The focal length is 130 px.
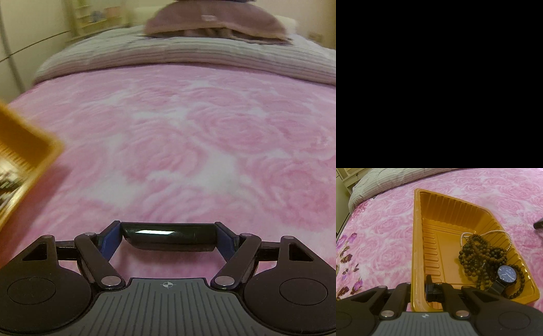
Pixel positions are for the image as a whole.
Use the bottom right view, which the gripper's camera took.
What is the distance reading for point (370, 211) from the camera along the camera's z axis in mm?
524

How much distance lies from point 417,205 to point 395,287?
0.598 ft

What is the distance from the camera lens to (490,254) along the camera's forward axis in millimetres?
224

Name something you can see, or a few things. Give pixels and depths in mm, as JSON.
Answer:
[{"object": "gold tray", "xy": [417, 243], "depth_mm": 138}]

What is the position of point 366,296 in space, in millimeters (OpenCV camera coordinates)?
(-49, 31, 72)

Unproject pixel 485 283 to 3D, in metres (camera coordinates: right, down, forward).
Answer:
(0.079, 0.053, 0.202)

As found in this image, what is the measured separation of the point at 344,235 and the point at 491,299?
1.990 feet

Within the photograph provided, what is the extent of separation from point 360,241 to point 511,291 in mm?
479

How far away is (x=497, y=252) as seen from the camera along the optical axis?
0.739 ft

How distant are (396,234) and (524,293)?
0.367 m

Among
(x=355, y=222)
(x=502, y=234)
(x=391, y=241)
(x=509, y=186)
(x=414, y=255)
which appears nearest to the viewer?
(x=414, y=255)

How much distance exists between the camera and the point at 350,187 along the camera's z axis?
4.438 ft

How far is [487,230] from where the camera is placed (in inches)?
11.50

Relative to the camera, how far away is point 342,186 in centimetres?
135.4

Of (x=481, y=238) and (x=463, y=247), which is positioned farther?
(x=481, y=238)

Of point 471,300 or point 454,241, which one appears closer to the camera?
point 471,300

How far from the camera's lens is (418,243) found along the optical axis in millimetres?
139

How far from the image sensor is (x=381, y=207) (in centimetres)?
52.4
